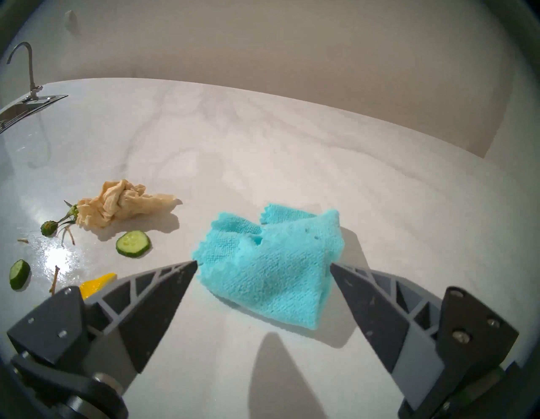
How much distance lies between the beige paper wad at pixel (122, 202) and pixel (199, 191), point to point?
85 mm.
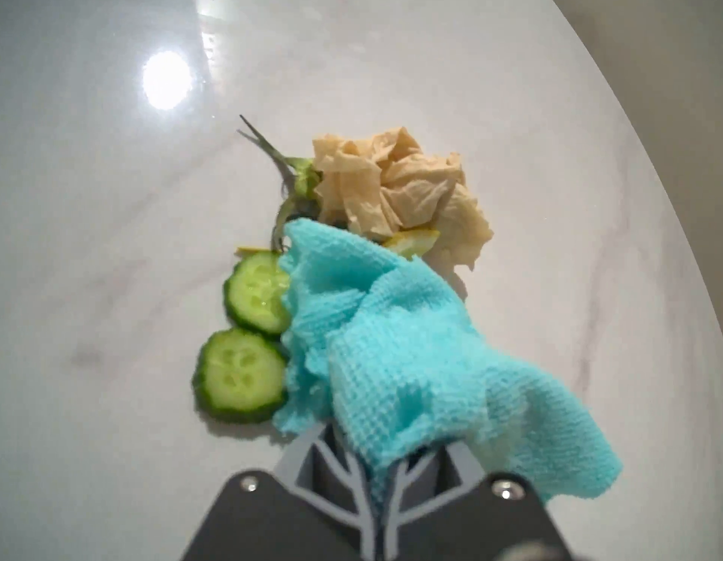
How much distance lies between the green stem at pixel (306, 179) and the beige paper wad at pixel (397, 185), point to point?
32 mm.
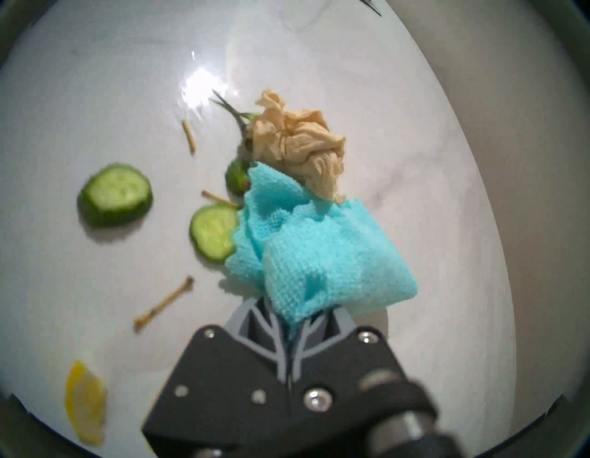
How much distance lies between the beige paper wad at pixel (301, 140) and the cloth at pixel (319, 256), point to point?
59 mm.
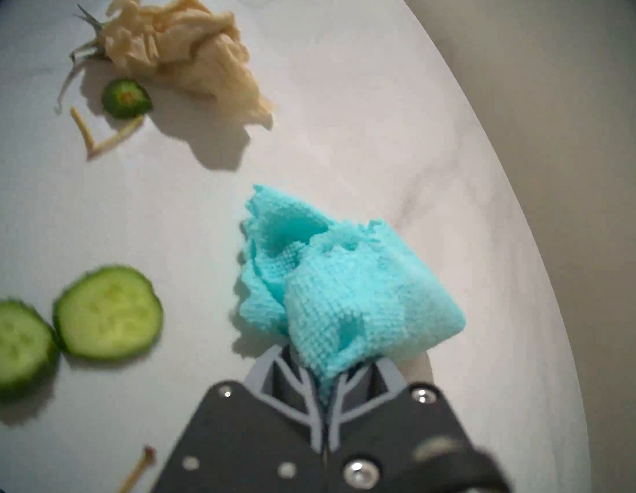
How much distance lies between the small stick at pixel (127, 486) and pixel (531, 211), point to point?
861 mm.
